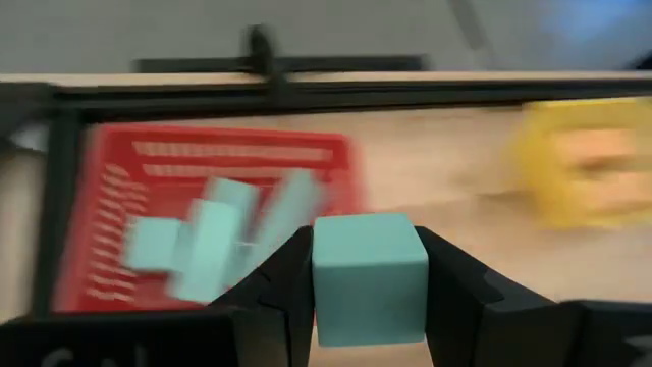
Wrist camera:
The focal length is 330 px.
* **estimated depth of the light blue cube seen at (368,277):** 8.1cm
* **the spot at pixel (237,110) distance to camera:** 27.4cm
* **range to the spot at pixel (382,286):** 8.2cm
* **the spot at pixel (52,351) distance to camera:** 3.7cm
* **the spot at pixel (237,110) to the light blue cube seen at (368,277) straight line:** 22.8cm
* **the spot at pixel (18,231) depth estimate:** 20.7cm
